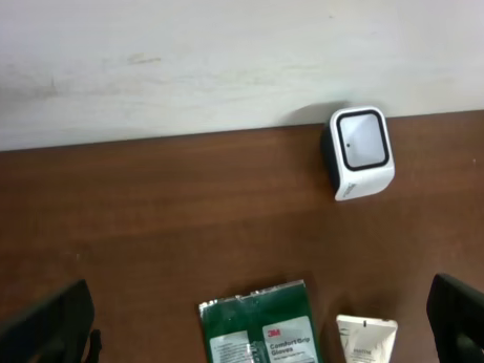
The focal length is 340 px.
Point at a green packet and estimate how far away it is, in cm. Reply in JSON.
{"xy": [257, 324], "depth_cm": 43.6}
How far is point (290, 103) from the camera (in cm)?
52.1
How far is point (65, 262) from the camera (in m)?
0.45
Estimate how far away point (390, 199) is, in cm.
55.2
